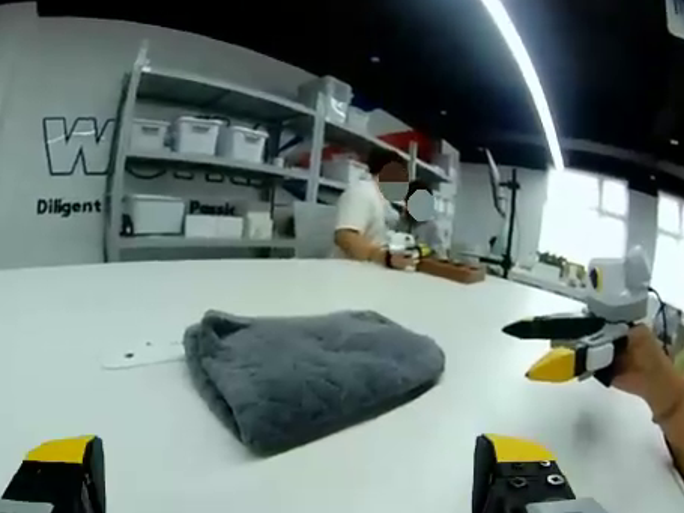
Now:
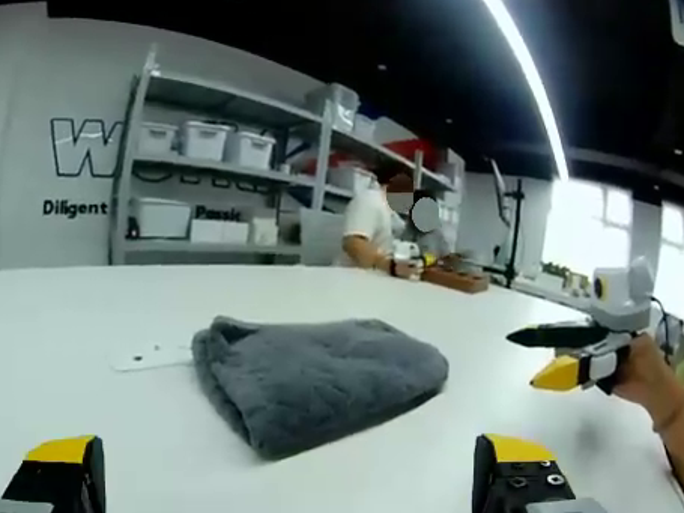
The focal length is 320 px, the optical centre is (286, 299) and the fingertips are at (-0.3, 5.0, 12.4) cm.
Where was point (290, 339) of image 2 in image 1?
[283, 332]
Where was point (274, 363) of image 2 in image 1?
[266, 357]
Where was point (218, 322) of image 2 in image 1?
[209, 316]
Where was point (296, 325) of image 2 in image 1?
[289, 318]
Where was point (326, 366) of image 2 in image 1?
[319, 359]
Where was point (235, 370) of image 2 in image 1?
[226, 365]
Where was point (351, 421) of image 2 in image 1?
[345, 415]
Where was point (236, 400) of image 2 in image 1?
[227, 396]
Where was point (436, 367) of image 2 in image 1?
[432, 359]
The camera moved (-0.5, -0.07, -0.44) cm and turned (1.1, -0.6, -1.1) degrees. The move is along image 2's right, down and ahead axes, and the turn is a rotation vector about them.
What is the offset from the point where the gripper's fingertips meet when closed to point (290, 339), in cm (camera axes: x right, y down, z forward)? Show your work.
Match in image 1: (283, 332)
Lens distortion: small
Without the rotation = (283, 332) rotated by (-1.1, 0.6, 1.1) degrees = (286, 338)
Parallax in x = 286 − 290 = -4 px, too small to triangulate
Depth ≈ 32.8 cm
Right of the camera = (x − centre x) × depth / focal length = (290 − 286) × 32.8 / 320 = 0.4 cm
Down from the camera = (y − centre y) × depth / focal length = (339 − 299) × 32.8 / 320 = 4.1 cm
Offset = (right, down, depth) − fingertips = (0.4, 4.1, 32.8) − (-0.3, 5.0, 12.4) = (0.7, -0.9, 20.4) cm
Is that point where the fingertips would close? no
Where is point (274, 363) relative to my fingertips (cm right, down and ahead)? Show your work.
Match in image 1: (266, 357)
Lens distortion: small
Without the rotation = (266, 357) rotated by (-1.1, 0.6, 1.1) degrees = (268, 363)
Parallax in x = 268 − 274 = -6 px, too small to triangulate
Depth ≈ 27.8 cm
Right of the camera = (x − centre x) × depth / focal length = (274 − 286) × 27.8 / 320 = -1.0 cm
Down from the camera = (y − centre y) × depth / focal length = (363 − 299) × 27.8 / 320 = 5.6 cm
Offset = (right, down, depth) − fingertips = (-1.0, 5.6, 27.8) − (-0.3, 5.0, 12.4) = (-0.7, 0.6, 15.4) cm
Is that point where the fingertips would close? no
